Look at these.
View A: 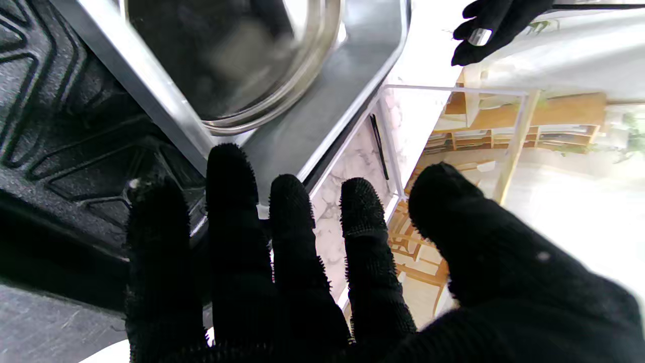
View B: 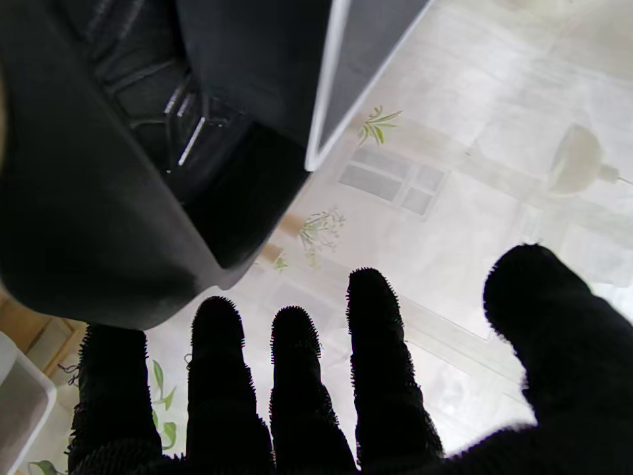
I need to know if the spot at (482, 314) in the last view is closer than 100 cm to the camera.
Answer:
yes
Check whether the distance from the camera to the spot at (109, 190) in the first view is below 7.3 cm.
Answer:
no
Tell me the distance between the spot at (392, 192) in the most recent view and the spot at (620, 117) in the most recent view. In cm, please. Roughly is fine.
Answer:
roughly 40 cm
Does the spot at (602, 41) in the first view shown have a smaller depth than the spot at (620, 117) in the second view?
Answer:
no
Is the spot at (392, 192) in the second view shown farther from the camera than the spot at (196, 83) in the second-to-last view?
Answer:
yes
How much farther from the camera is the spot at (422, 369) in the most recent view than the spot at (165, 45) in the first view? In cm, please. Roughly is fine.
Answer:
31 cm
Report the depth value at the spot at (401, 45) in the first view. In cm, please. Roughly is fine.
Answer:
roughly 26 cm
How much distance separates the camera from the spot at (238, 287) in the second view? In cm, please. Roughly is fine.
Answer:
roughly 56 cm
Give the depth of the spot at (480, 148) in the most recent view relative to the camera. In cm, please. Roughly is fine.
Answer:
roughly 57 cm
